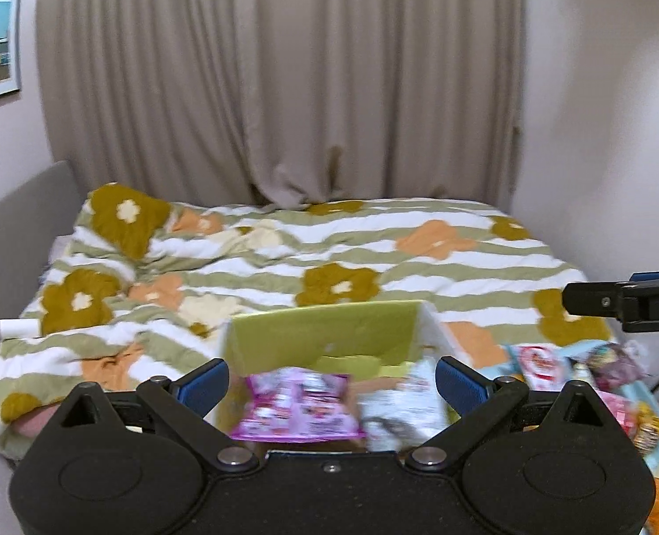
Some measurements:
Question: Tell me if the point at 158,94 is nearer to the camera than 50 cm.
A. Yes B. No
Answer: B. No

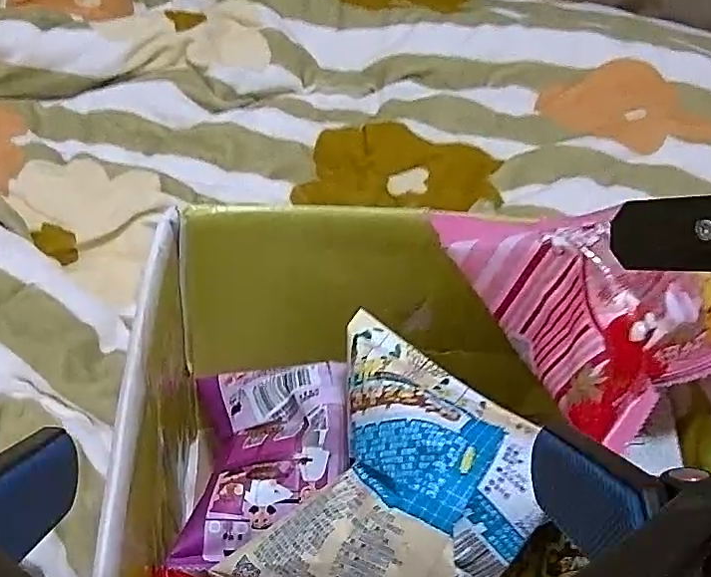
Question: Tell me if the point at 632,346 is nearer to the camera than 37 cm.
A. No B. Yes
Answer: B. Yes

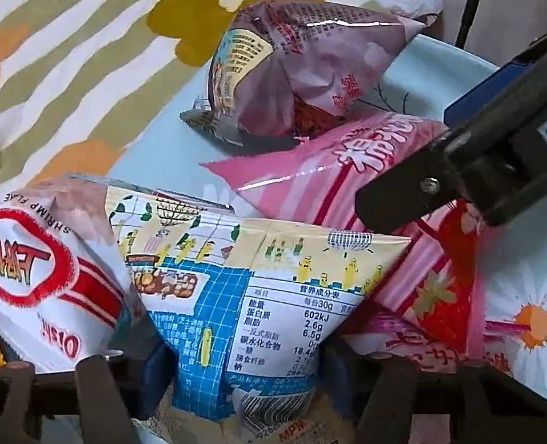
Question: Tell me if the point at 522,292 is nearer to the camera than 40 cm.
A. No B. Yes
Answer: B. Yes

